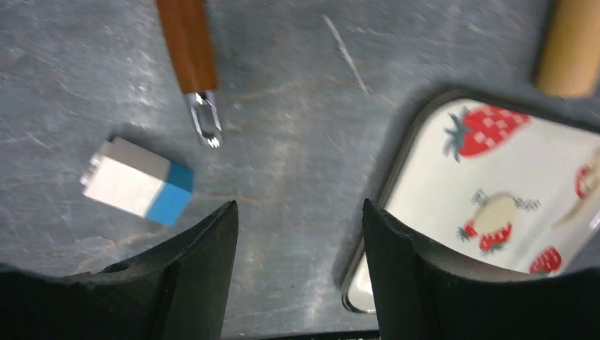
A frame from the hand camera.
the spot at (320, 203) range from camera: 11 inches.
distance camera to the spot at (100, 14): 7 inches.
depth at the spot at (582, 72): 10 inches.
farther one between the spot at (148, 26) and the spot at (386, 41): The spot at (386, 41).
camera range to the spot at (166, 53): 8 inches.
